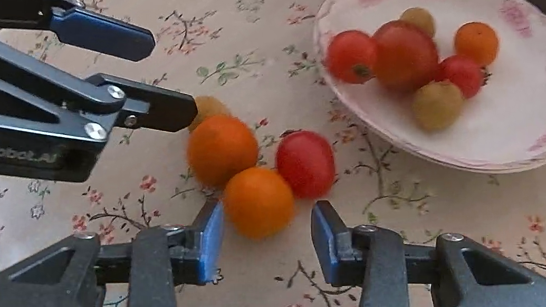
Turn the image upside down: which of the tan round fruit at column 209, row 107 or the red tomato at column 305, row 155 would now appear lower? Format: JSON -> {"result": "the tan round fruit"}
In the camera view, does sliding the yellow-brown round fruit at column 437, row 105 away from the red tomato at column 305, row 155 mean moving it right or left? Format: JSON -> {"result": "right"}
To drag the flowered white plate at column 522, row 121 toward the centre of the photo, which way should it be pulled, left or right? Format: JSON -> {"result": "left"}
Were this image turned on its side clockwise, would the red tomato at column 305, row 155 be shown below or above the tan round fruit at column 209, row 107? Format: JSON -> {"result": "below"}
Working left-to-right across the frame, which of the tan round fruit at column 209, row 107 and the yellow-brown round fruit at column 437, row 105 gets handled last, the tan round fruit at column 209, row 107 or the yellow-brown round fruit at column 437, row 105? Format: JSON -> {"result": "the yellow-brown round fruit"}
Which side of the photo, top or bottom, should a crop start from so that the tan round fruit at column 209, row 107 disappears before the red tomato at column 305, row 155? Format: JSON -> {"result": "top"}
